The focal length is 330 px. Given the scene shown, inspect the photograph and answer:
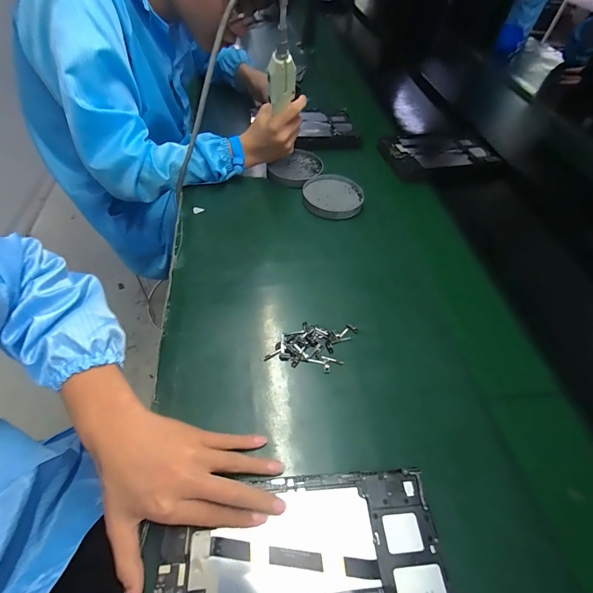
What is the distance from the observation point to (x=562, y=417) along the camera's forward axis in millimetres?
403

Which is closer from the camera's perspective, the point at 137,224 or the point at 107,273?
the point at 137,224

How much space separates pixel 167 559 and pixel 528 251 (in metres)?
0.734

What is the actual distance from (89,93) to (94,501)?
1.900 feet

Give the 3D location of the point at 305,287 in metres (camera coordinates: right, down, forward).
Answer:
(0.013, -0.013, 0.483)

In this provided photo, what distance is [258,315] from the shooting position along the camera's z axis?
44.6 cm

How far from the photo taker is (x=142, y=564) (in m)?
0.269

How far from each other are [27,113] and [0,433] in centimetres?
64.1

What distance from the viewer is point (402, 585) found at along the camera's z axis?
0.891 feet

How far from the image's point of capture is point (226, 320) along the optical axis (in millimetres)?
439

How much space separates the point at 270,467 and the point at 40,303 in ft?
0.897

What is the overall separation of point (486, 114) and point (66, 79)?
1.571m

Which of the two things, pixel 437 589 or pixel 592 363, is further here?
pixel 592 363

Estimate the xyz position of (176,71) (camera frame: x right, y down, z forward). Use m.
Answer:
(-0.258, -0.485, 0.702)

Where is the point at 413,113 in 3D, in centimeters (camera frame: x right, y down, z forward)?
(55.6, -87.2, 155.4)

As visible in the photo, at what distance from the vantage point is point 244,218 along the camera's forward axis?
0.592 m

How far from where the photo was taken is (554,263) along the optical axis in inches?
23.98

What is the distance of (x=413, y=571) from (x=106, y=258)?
1.572 metres

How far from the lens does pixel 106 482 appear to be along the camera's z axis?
0.277m

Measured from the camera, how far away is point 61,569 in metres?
0.286

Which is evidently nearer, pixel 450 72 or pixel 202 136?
pixel 202 136

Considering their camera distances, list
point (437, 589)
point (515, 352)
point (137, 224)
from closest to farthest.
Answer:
point (437, 589), point (515, 352), point (137, 224)

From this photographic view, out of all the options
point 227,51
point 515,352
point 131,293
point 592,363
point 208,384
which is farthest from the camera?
point 131,293
